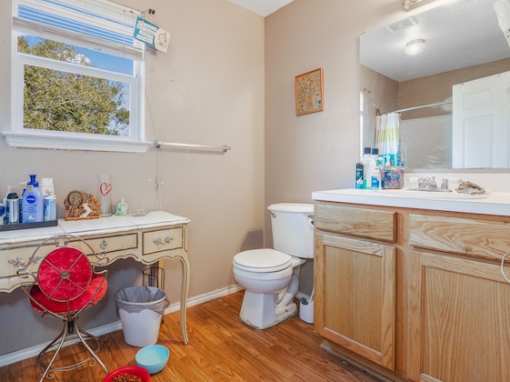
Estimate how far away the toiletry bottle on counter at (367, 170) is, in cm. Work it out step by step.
Endpoints: (367, 147), (369, 188)
Physical size: about 27.5 cm
Apparent size = sqrt((369 - 367)^2 + (188 - 147)^2) = 41 px
Focal length: about 290 px
Distance from the camera = focal length * physical size / apparent size = 290 * 27.5 / 41 = 194.5 cm
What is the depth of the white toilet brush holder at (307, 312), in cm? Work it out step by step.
Endpoints: (306, 298), (306, 323)
Physical size: about 17.8 cm
Apparent size = 323 - 298 = 25 px
Distance from the camera = focal length * physical size / apparent size = 290 * 17.8 / 25 = 206.5 cm
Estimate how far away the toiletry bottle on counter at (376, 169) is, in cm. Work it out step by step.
Endpoints: (376, 147), (375, 189)
Physical size: about 27.3 cm
Apparent size = sqrt((376 - 375)^2 + (189 - 147)^2) = 42 px
Distance from the camera = focal length * physical size / apparent size = 290 * 27.3 / 42 = 188.5 cm
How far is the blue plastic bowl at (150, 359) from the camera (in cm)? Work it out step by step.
Endpoints: (134, 358), (169, 358)
Physical size: about 18.6 cm
Apparent size = 169 - 134 = 35 px
Distance from the camera = focal length * physical size / apparent size = 290 * 18.6 / 35 = 154.1 cm
